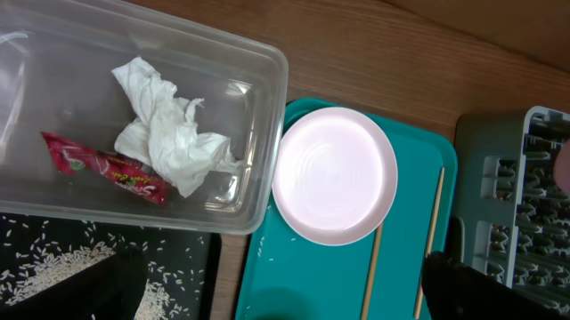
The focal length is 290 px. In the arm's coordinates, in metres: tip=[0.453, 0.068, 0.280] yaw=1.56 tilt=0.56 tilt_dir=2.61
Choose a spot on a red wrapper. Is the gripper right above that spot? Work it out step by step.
Red wrapper: at (74, 156)
Spot straight below the gripper: (219, 192)
Gap right in the image ≈ -0.151 m
Gap up in the image ≈ 0.040 m
Image right, in the arm's axes = (cos(yaw), sin(yaw)) = (cos(1.56), sin(1.56)) = (0.011, 1.000)
Image up, in the arm's axes = (-sin(yaw), cos(yaw)) = (-1.000, 0.011)
Move = gap right * image right + gap up * image up = -0.151 * (0.011, 1.000) + 0.040 * (-1.000, 0.011) = (-0.042, -0.151) m
New position = tip + move = (0.453, 0.068) + (-0.042, -0.151) = (0.411, -0.083) m
Length of the move = sqrt((-0.042)^2 + (-0.151)^2) = 0.157 m
Lined up (within 0.02 m)? 0.157 >= 0.02, so no
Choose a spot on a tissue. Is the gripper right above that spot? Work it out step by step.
Tissue: at (158, 140)
Spot straight below the gripper: (219, 192)
Gap right in the image ≈ -0.066 m
Gap up in the image ≈ 0.058 m
Image right, in the arm's axes = (cos(yaw), sin(yaw)) = (cos(1.56), sin(1.56)) = (0.011, 1.000)
Image up, in the arm's axes = (-sin(yaw), cos(yaw)) = (-1.000, 0.011)
Move = gap right * image right + gap up * image up = -0.066 * (0.011, 1.000) + 0.058 * (-1.000, 0.011) = (-0.059, -0.065) m
New position = tip + move = (0.453, 0.068) + (-0.059, -0.065) = (0.394, 0.003) m
Length of the move = sqrt((-0.059)^2 + (-0.065)^2) = 0.088 m
Lined up (within 0.02 m)? 0.088 >= 0.02, so no
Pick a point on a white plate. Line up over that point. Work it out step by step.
White plate: at (335, 180)
Spot straight below the gripper: (219, 192)
Gap right in the image ≈ 0.159 m
Gap up in the image ≈ 0.014 m
Image right, in the arm's axes = (cos(yaw), sin(yaw)) = (cos(1.56), sin(1.56)) = (0.011, 1.000)
Image up, in the arm's axes = (-sin(yaw), cos(yaw)) = (-1.000, 0.011)
Move = gap right * image right + gap up * image up = 0.159 * (0.011, 1.000) + 0.014 * (-1.000, 0.011) = (-0.012, 0.159) m
New position = tip + move = (0.453, 0.068) + (-0.012, 0.159) = (0.441, 0.227) m
Length of the move = sqrt((-0.012)^2 + 0.159^2) = 0.159 m
Lined up before the move (within 0.02 m)? 0.159 >= 0.02, so no
